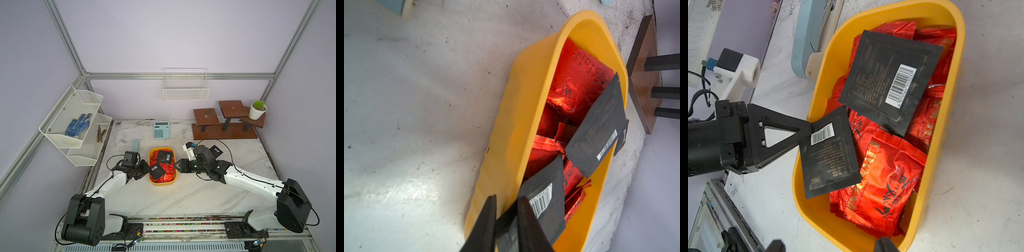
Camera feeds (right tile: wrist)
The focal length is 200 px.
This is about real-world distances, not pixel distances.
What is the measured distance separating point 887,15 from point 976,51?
102 mm

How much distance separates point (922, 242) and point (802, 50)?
305 millimetres

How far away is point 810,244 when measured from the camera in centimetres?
30.2

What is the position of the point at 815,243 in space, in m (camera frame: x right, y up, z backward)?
(-0.062, -0.166, -0.297)

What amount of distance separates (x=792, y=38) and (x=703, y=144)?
338mm

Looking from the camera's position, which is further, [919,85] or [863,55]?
[863,55]

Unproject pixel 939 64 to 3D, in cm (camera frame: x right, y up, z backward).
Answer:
(7.5, 5.3, -20.3)

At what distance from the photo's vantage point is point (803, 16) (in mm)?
337

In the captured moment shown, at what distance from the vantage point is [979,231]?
201 mm

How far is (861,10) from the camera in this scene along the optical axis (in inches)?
13.71

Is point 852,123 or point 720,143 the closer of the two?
point 720,143

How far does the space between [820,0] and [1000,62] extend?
269mm

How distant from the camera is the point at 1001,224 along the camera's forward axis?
19.4cm

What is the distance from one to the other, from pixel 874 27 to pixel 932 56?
10.7cm

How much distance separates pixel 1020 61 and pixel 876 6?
20.8 centimetres

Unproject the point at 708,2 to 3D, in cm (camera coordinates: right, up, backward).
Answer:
(-29.6, 23.2, -37.6)

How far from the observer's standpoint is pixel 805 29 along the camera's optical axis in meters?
0.332

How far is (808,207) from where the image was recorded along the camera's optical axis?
24.8 cm

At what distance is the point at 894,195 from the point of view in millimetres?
200

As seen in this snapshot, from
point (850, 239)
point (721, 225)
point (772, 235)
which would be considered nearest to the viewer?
point (850, 239)

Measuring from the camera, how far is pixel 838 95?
0.273 meters

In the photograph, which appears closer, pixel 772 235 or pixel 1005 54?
pixel 1005 54

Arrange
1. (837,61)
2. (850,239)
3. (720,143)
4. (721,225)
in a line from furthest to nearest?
(721,225), (837,61), (850,239), (720,143)
